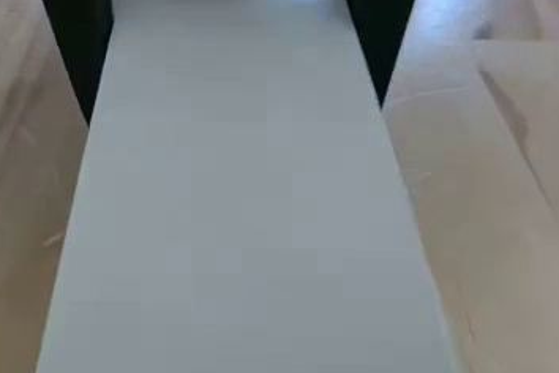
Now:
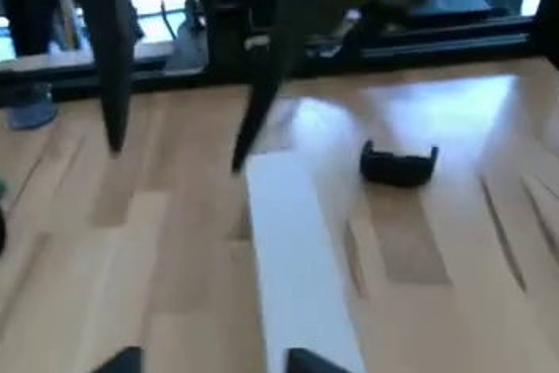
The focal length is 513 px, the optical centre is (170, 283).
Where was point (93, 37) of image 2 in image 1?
moved
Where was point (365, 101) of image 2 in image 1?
out of view
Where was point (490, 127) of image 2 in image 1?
out of view
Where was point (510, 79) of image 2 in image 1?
out of view
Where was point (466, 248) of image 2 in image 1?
out of view
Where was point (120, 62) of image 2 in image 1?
moved
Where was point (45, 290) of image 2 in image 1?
out of view
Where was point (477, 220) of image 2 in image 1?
out of view
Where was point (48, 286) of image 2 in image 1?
out of view
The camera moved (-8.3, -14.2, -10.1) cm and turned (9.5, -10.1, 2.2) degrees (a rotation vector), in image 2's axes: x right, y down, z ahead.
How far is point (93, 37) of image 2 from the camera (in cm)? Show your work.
In image 1: it moved, so can't triangulate
Estimated depth ≈ 20.8 cm
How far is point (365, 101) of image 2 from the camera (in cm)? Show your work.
In image 1: out of view, so can't triangulate
Estimated depth ≈ 58.5 cm
